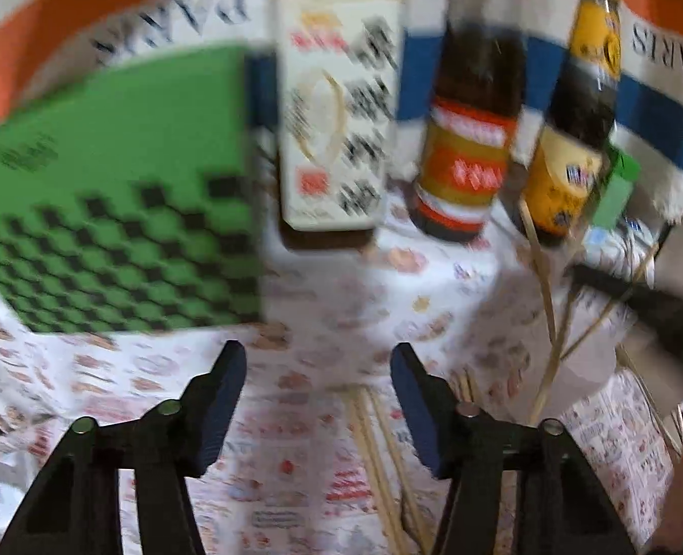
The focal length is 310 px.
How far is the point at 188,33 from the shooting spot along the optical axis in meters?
0.148

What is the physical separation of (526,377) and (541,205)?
0.517 ft

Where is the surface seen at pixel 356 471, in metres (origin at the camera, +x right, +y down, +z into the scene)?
(0.016, 0.167, 0.231)

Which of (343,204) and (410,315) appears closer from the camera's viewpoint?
(343,204)

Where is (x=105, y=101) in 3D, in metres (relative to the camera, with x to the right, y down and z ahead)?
(-0.074, -0.056, 0.065)

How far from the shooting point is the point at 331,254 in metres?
0.206

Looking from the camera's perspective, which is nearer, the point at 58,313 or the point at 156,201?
the point at 156,201

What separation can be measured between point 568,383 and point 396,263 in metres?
0.184

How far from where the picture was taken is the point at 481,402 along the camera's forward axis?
28.4 centimetres

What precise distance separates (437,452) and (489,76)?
188mm

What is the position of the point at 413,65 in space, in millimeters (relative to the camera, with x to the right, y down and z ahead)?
(47, -129, 155)

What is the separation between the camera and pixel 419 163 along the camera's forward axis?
0.703 feet

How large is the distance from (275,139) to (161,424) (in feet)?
0.480

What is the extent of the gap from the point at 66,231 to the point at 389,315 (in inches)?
7.93

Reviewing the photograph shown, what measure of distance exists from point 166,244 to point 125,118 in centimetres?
5.5

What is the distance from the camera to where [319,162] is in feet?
0.521

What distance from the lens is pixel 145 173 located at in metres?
0.088

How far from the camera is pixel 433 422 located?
0.071 m

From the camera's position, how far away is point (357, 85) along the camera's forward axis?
0.430ft

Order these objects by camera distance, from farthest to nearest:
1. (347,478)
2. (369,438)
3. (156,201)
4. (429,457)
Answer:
(369,438) > (347,478) > (156,201) > (429,457)

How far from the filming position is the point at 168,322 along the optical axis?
14.7 cm

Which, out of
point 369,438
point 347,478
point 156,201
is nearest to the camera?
point 156,201

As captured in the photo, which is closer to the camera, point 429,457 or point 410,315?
point 429,457
